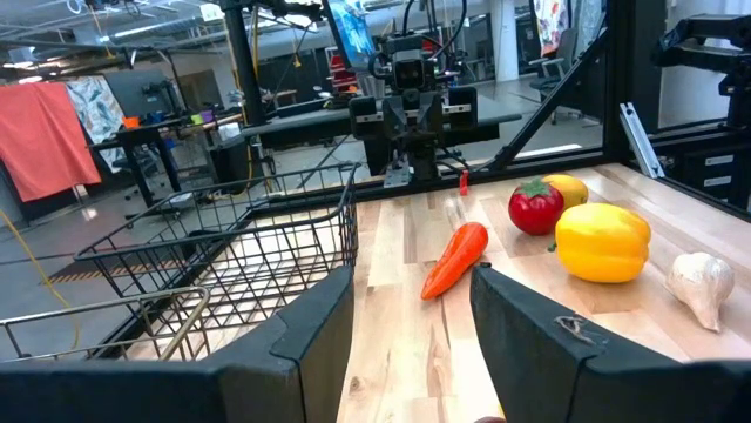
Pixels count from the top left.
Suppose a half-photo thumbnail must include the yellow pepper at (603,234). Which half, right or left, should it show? right
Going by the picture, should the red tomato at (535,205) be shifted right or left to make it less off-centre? left
